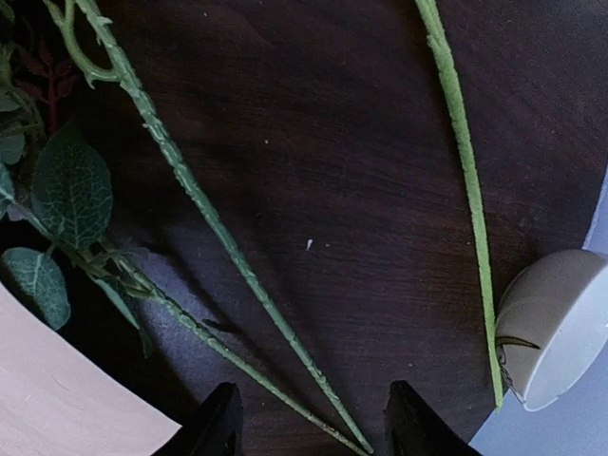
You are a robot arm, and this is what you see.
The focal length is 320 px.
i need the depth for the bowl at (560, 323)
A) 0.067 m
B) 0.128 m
B) 0.128 m

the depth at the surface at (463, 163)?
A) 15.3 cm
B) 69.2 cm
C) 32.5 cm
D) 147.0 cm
A) 15.3 cm

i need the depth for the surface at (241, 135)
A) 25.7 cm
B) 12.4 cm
B) 12.4 cm

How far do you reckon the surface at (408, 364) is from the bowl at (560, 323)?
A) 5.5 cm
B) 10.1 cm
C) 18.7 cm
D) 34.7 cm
B) 10.1 cm

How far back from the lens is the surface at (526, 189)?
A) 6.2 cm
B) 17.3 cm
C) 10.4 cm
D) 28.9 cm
B) 17.3 cm

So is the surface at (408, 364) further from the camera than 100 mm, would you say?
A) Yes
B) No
A) Yes

